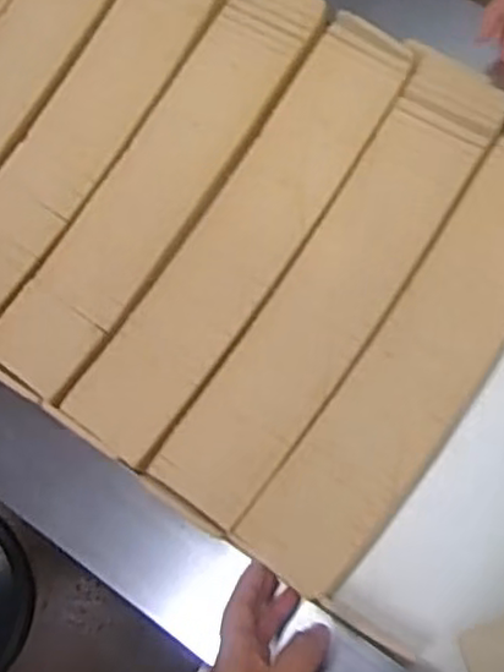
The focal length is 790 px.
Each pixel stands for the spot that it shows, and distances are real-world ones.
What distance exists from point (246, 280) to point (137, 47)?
224 millimetres

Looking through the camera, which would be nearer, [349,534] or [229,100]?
[349,534]

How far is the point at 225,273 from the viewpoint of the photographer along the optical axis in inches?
23.18

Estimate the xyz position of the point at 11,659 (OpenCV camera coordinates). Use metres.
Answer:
(-0.453, 0.609, 1.478)

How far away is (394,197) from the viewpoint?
58.8cm

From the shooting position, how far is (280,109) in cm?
62.1

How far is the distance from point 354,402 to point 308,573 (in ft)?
0.396

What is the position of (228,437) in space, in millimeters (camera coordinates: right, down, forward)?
(-17, 72, 556)

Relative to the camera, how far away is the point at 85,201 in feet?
2.063

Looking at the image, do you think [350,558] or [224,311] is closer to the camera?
[350,558]

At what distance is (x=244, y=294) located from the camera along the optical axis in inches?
22.89

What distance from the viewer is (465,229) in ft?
1.869

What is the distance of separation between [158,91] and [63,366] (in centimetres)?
23.2

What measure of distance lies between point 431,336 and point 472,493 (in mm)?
123

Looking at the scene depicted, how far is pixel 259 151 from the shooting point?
2.015ft

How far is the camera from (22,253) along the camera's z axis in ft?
2.036

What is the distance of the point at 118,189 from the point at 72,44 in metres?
0.139

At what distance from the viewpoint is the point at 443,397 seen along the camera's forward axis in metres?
0.537

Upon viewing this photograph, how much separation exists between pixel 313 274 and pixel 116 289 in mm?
148

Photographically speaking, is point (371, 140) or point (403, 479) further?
point (371, 140)

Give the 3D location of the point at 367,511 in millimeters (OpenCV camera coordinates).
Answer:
(78, 117, 526)
